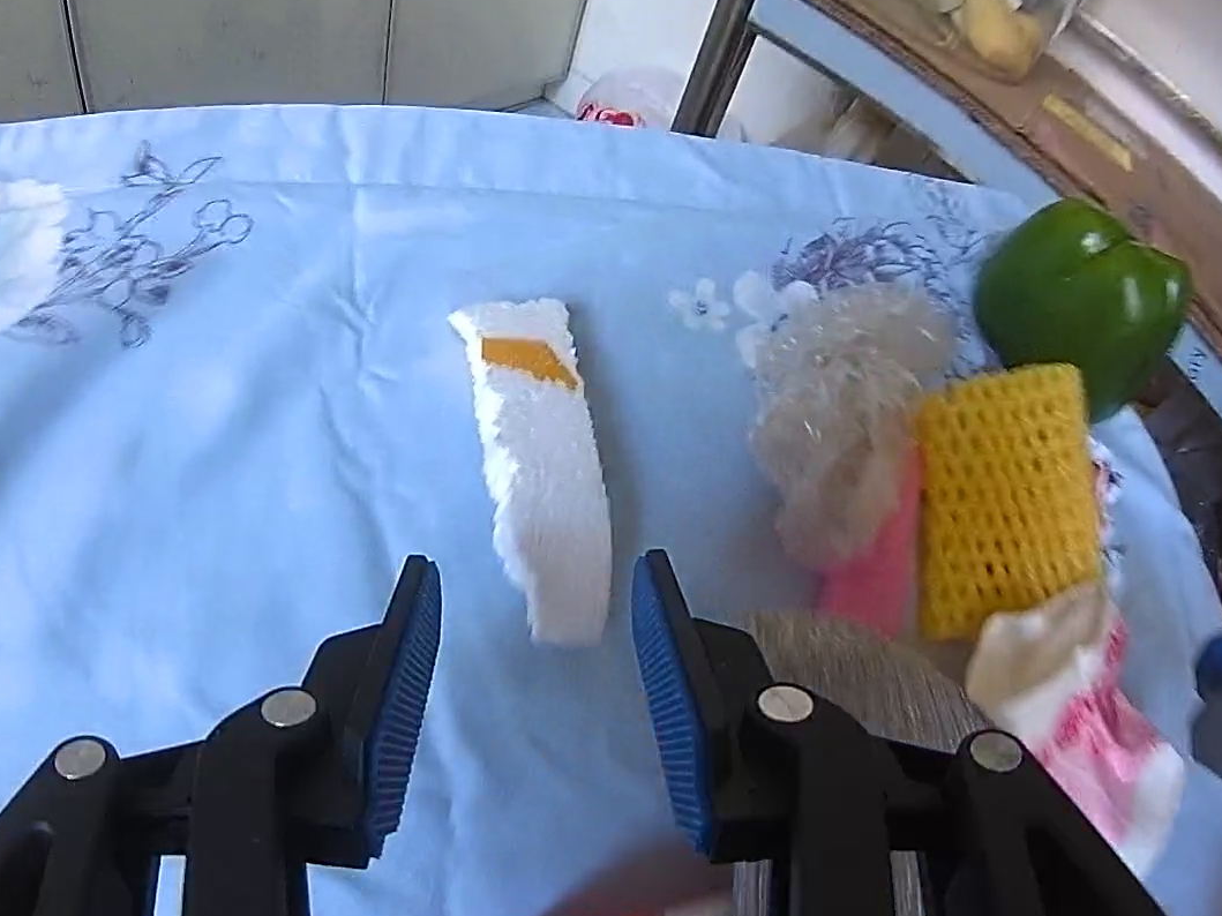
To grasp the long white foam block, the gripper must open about 0.028m.
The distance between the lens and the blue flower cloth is 0.175m.
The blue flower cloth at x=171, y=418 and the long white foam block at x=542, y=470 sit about 0.101m from each other.
